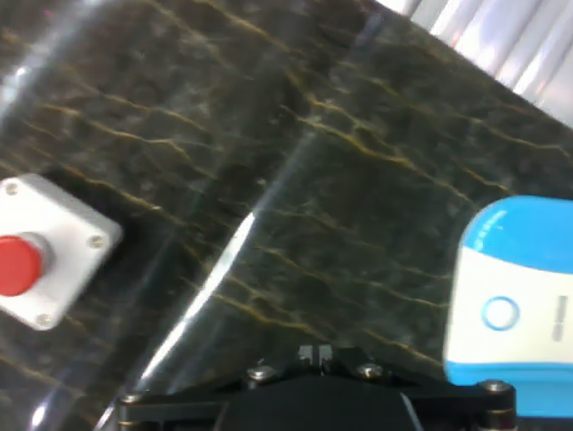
Question: If you resized a life-size image of the button at column 501, row 312 to match the actual dimensions of the grey box at column 14, row 267, would you be shrinking it?
Options: yes | no
Answer: no

Question: Photographed from the same distance, which would take up fewer pixels in the image, the grey box at column 14, row 267 or the button at column 501, row 312?
Options: the grey box | the button
Answer: the button

Question: To turn away from the grey box at column 14, row 267, should the wrist camera pan right or left?
Options: left | right
Answer: right

